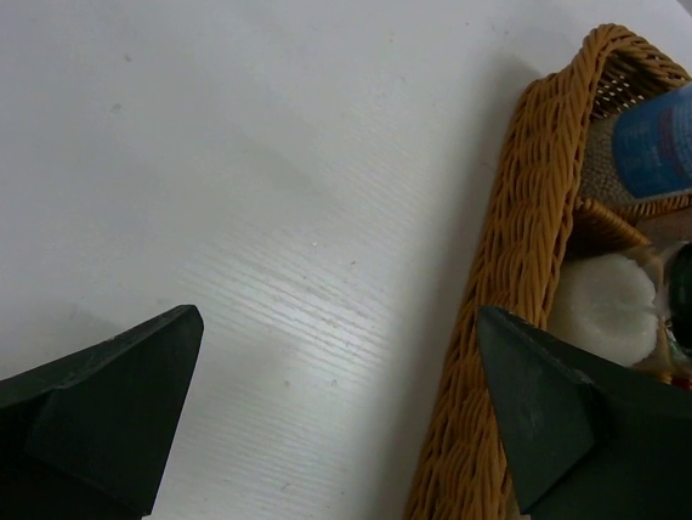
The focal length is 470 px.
Estimate the depth separation of point (x=413, y=456) relative to point (x=22, y=201). I need it in millimetres.
56 mm
Point (x=661, y=414) — depth? I need it in millimetres.
60 mm
Is point (x=273, y=397) more in the foreground than point (x=494, y=56)?
yep
